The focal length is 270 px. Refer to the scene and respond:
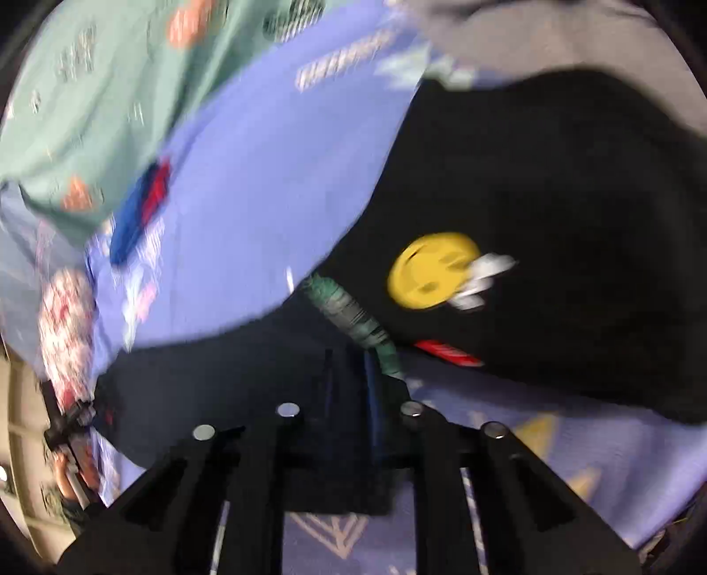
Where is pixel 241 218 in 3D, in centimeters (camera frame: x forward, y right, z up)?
(26.8, -11.7, 7.6)

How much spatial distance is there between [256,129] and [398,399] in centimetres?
39.2

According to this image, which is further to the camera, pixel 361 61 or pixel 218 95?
pixel 218 95

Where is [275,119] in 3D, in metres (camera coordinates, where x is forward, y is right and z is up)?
(0.316, -0.104, 0.237)

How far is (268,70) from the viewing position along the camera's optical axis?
1.164 ft

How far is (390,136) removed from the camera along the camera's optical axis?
21.1cm

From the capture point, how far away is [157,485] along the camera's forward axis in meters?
0.04

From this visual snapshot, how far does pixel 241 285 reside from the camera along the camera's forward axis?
0.23 m

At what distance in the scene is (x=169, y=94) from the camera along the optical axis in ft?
1.26

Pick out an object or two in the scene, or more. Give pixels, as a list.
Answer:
- yellow smiley [431, 270]
- green cord [354, 314]

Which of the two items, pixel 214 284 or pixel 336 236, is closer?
pixel 336 236

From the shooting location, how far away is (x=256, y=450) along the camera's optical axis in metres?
0.06

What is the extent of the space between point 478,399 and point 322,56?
49.1 centimetres

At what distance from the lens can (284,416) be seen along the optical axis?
0.08 meters

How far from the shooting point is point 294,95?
31.8 cm

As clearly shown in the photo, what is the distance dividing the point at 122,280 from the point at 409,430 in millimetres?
633

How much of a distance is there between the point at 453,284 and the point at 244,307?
0.17 meters

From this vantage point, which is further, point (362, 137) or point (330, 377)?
point (362, 137)
